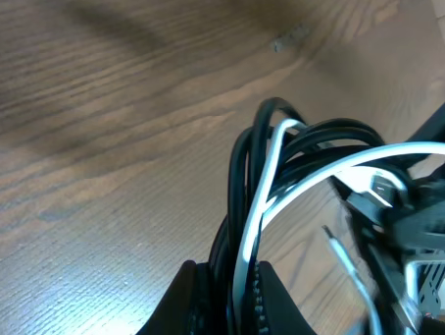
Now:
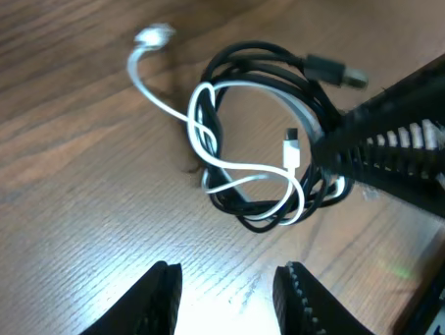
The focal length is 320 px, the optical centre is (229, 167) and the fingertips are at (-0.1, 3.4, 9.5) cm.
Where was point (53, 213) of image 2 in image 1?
[98, 230]
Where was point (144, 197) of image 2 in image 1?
[171, 223]
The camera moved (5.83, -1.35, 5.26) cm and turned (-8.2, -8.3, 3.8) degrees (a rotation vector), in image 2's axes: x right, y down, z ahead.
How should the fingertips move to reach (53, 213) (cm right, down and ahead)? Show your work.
Same point in image 1: (98, 230)
Lens distortion: small
Corrected for the turn = (98, 230) rotated by (8.2, 8.3, -3.8) degrees = (154, 188)
Parallax in x = 154 - 53 = 101 px
Pixels from centre = 154 - 229 = -75 px
Depth = (focal length * move right - pixels from centre * move ahead) / parallax = (320 * 5.83 - (-75) * 5.26) / 101 = (1865.6 - (-394.5)) / 101 = 2260.1 / 101 = 22.4 cm
Right of the camera ~ -12.5 cm
Down from the camera ~ 3.3 cm
Offset = (right, down, depth) - fingertips = (-12.5, 3.3, 22.4) - (-0.1, 3.4, 9.5) = (-12.4, -0.1, 12.9) cm
Would closing now pinch that exact spot? no
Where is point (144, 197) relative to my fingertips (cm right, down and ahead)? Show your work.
Same point in image 1: (171, 223)
Lens distortion: small
Corrected for the turn = (171, 223) rotated by (8.2, 8.3, -3.8) degrees = (221, 178)
Parallax in x = 221 - 144 = 77 px
Pixels from centre = 221 - 229 = -8 px
Depth = (focal length * move right - pixels from centre * move ahead) / parallax = (320 * 5.83 - (-8) * 5.26) / 77 = (1865.6 - (-42.08)) / 77 = 1907.68 / 77 = 24.8 cm
Right of the camera = (x - centre x) * depth / focal length = (144 - 229) * 24.8 / 320 = -6.6 cm
Down from the camera = (y - centre y) * depth / focal length = (197 - 167) * 24.8 / 320 = 2.3 cm
Offset = (right, down, depth) - fingertips = (-6.6, 2.3, 24.8) - (-0.1, 3.4, 9.5) = (-6.5, -1.1, 15.3) cm
Would closing now pinch that exact spot? no
